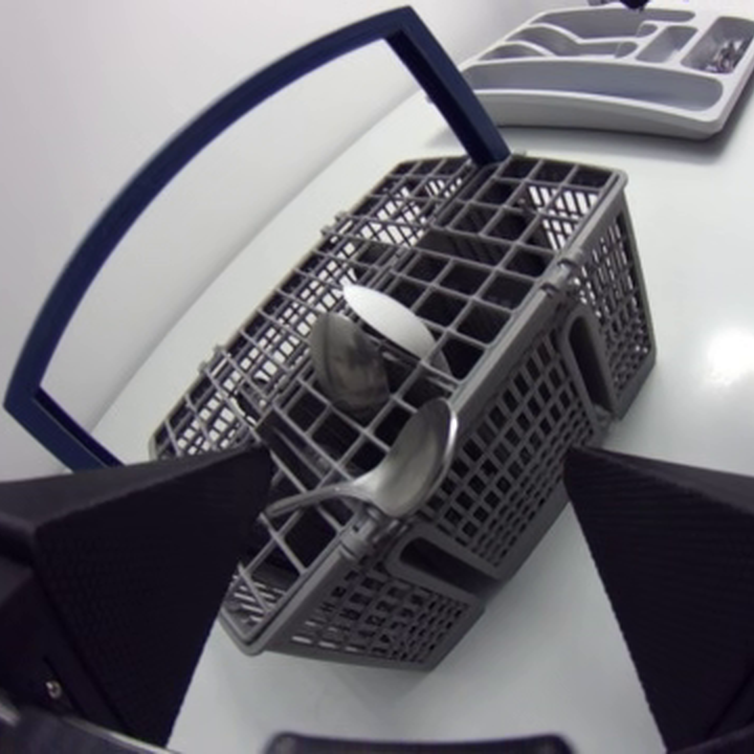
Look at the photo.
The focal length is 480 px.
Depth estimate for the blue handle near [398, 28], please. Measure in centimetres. 15.5 cm
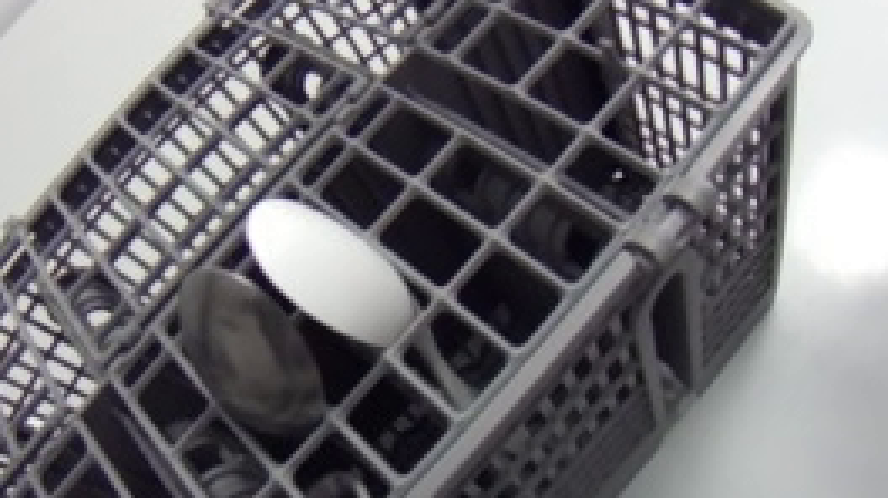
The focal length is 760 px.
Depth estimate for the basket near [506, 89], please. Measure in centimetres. 14.5 cm
